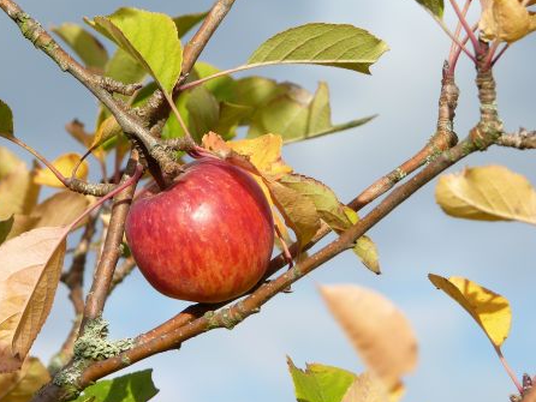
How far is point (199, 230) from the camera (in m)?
1.03
